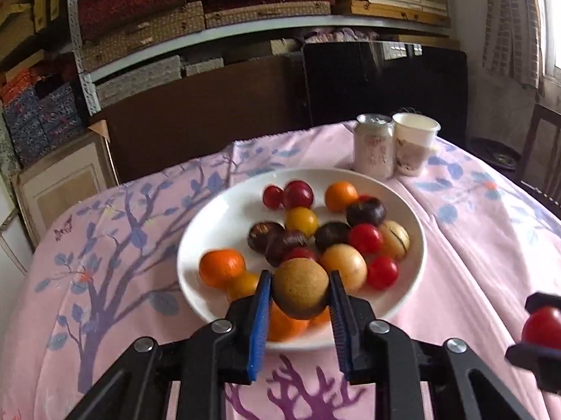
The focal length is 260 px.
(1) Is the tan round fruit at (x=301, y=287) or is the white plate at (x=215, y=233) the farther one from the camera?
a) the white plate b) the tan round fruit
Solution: a) the white plate
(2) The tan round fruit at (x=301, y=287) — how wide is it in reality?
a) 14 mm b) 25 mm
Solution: b) 25 mm
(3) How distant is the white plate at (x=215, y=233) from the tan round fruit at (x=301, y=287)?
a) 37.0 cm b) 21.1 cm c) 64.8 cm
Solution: b) 21.1 cm
